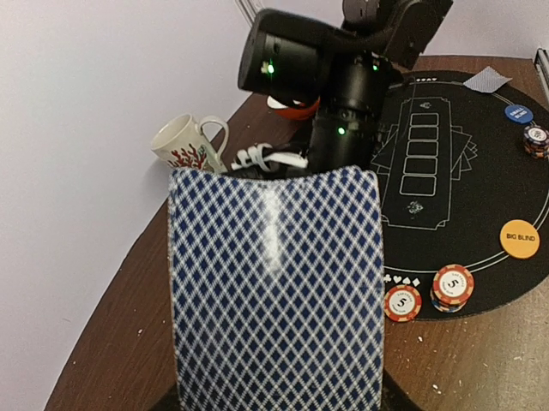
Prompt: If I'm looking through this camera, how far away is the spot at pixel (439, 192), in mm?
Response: 322 mm

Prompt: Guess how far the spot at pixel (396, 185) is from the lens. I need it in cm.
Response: 35.8 cm

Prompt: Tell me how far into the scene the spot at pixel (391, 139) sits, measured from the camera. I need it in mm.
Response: 411 mm

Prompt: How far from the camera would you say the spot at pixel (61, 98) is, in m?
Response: 0.391 m

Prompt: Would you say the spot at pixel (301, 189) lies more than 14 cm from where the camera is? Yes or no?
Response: no

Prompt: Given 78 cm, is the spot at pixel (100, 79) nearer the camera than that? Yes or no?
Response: yes

